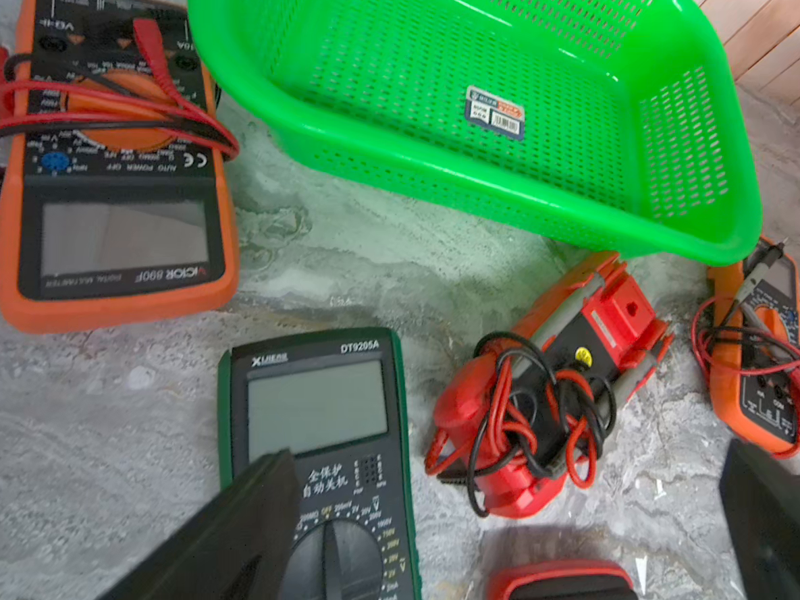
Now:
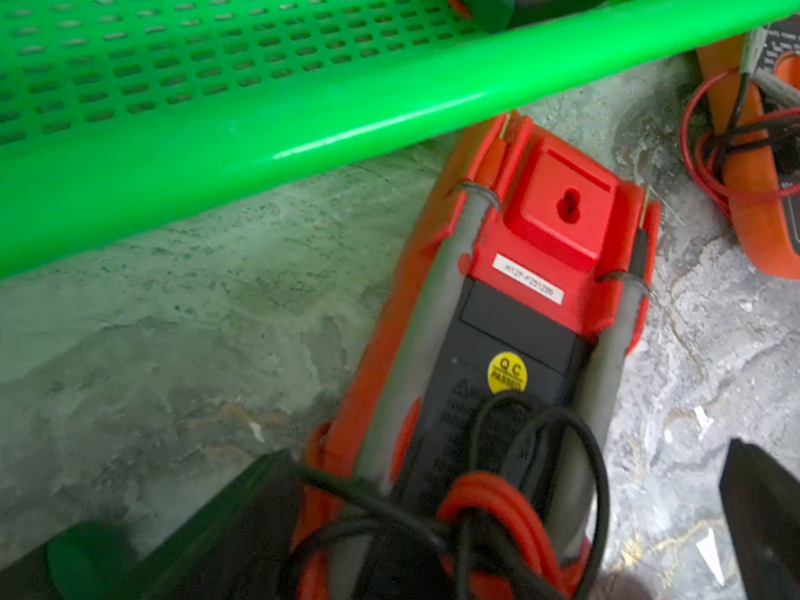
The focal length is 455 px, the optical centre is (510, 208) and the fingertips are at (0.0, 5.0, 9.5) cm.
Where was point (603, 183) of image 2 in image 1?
[649, 309]
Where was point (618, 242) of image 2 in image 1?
[648, 338]
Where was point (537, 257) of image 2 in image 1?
[609, 322]
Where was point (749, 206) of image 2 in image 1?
[721, 374]
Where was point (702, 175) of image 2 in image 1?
[699, 349]
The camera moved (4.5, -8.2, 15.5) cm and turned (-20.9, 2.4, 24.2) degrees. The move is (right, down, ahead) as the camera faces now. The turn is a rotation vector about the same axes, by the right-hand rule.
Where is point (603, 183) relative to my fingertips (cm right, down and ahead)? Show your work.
Match in image 1: (649, 309)
Lens distortion: small, but non-square pixels can throw off triangulation
Depth by eye ≈ 16.2 cm
Right of the camera = (x - centre x) * depth / focal length = (603 - 510) * 16.2 / 455 = 3.3 cm
Down from the camera = (y - centre y) * depth / focal length = (183 - 208) * 16.2 / 455 = -0.9 cm
Offset = (right, down, depth) - fingertips = (3.3, -0.9, 16.2) - (0.0, 5.0, 9.5) = (3.3, -5.9, 6.7) cm
Between the fingers? no
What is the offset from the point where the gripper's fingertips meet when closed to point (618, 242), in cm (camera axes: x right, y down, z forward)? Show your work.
Match in image 1: (648, 338)
Lens distortion: small, but non-square pixels can throw off triangulation
Depth by eye ≈ 15.2 cm
Right of the camera = (x - centre x) * depth / focal length = (618 - 510) * 15.2 / 455 = 3.6 cm
Down from the camera = (y - centre y) * depth / focal length = (242 - 208) * 15.2 / 455 = 1.1 cm
Offset = (right, down, depth) - fingertips = (3.6, 1.1, 15.2) - (0.0, 5.0, 9.5) = (3.6, -3.9, 5.7) cm
Between the fingers? no
